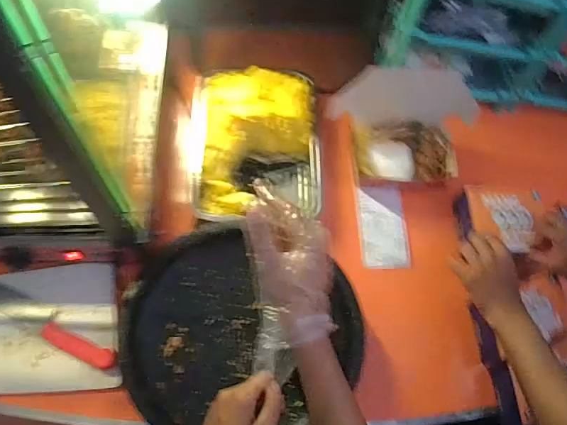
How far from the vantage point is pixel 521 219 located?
700 mm

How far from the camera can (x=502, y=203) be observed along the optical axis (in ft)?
2.304

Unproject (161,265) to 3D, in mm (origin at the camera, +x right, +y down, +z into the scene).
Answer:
(-179, 79, 625)

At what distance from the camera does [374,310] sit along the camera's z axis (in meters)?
0.692

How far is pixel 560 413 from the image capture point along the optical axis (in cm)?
39.0

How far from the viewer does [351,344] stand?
59.9 centimetres

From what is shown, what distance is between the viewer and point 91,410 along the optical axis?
0.526 metres

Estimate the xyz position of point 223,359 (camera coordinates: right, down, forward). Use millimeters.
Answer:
(-82, 213, 607)

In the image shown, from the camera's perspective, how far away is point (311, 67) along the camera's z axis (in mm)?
1117

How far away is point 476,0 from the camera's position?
24.78 inches

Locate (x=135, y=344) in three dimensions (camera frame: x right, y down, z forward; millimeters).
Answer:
(-204, 188, 571)

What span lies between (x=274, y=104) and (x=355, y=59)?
64.8 centimetres

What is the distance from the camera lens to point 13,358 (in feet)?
1.876

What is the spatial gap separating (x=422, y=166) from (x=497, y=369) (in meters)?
0.366
